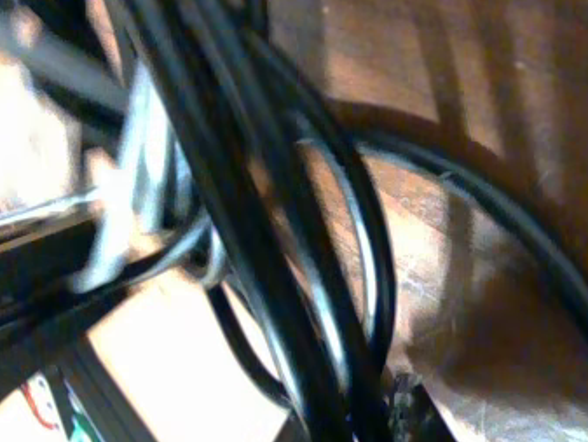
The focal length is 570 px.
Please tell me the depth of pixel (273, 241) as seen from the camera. ~8.6 cm
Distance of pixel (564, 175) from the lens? ~6.2 cm
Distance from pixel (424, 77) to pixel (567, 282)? ~3.2 cm
